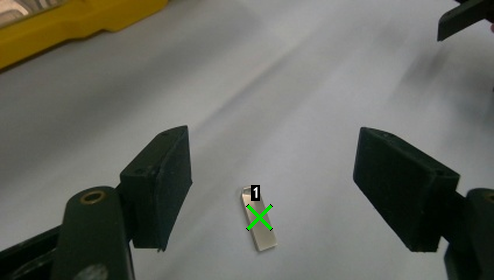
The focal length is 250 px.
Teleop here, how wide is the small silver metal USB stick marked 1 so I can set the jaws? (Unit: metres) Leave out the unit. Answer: 0.013
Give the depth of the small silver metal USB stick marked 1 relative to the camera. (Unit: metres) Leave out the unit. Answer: 0.155
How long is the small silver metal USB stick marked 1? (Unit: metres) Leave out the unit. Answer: 0.039
